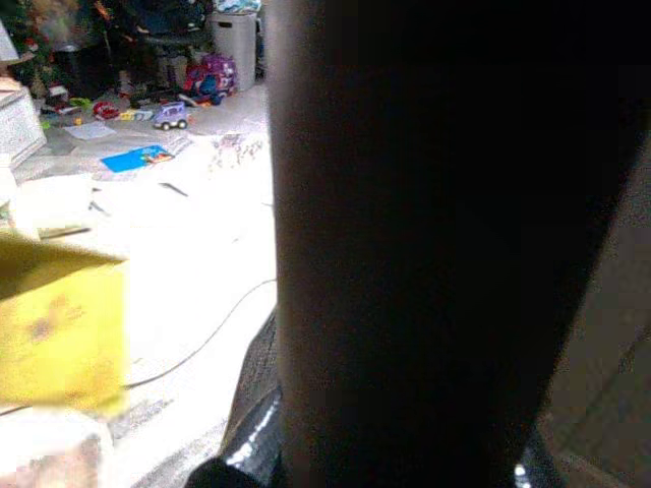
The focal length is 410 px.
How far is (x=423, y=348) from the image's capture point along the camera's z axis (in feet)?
0.23

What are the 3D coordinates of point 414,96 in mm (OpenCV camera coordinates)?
(15, -23, 67)

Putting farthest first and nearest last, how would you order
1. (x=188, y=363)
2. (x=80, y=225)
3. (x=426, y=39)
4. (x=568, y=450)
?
1. (x=80, y=225)
2. (x=188, y=363)
3. (x=568, y=450)
4. (x=426, y=39)

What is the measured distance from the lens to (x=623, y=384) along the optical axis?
57.3 centimetres

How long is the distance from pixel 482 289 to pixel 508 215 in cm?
1.3

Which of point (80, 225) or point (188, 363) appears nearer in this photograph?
point (188, 363)

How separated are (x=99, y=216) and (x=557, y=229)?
5.546 feet

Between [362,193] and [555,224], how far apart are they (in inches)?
1.18

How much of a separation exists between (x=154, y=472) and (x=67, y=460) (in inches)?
6.95

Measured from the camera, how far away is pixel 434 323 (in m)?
0.07

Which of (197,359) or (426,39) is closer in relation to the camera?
(426,39)

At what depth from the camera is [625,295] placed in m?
0.52

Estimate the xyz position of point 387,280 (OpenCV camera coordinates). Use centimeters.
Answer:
(1.0, 0.6, 6.7)

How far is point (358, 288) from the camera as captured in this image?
6.9 cm

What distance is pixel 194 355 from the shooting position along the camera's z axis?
1.01 metres

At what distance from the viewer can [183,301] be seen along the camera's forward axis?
1.16 m

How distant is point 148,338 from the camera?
105.4 centimetres

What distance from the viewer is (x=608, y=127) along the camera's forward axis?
62 millimetres

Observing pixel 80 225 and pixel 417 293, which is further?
pixel 80 225

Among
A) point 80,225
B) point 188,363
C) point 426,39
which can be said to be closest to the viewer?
point 426,39

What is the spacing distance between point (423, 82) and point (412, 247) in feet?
0.09

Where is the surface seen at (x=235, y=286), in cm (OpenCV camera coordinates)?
(-26.3, 13.3, 122.1)

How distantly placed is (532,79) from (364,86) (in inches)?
1.01
